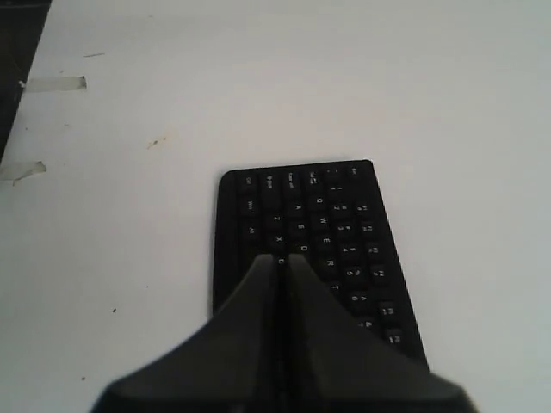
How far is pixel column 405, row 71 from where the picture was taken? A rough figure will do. Approx. 47 cm.
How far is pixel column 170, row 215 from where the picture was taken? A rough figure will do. Approx. 37 cm.
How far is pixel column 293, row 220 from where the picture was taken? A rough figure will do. Approx. 35 cm.
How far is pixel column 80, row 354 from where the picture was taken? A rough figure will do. Approx. 31 cm.
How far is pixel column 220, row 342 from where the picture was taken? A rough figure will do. Approx. 7 cm.
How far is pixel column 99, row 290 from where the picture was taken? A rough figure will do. Approx. 33 cm.
